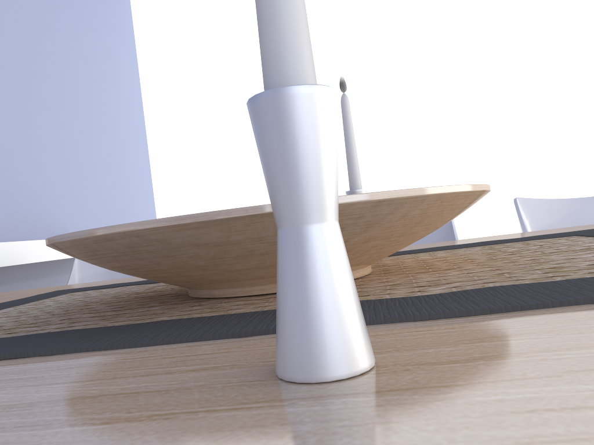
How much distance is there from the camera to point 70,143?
97.4 inches

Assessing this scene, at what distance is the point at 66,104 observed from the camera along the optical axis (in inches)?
97.7

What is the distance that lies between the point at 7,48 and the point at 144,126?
123cm

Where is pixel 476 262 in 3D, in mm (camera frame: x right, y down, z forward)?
(200, 45, 573)

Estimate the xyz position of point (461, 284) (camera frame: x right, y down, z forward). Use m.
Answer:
(0.13, 0.05, 0.42)

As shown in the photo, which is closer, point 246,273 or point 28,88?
point 246,273

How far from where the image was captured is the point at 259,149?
0.75 ft

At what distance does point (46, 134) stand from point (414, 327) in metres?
2.37

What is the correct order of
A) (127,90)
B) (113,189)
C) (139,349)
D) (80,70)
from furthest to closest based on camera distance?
(127,90), (113,189), (80,70), (139,349)

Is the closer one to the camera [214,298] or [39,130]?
[214,298]

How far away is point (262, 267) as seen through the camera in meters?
0.45

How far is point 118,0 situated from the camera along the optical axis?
10.4 feet

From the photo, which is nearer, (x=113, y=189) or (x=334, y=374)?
(x=334, y=374)

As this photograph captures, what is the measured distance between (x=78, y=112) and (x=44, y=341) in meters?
2.45

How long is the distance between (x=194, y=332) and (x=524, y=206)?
3.69 ft

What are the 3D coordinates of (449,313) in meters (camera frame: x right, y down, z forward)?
(0.09, 0.05, 0.31)

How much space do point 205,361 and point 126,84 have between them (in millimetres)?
3185

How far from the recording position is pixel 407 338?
0.88 ft

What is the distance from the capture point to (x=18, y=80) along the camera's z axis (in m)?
2.16

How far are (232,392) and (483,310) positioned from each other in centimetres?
16

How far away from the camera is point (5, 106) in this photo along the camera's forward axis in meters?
2.05

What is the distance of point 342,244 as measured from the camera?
226mm

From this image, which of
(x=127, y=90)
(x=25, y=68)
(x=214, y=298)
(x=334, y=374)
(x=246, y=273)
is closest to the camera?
(x=334, y=374)
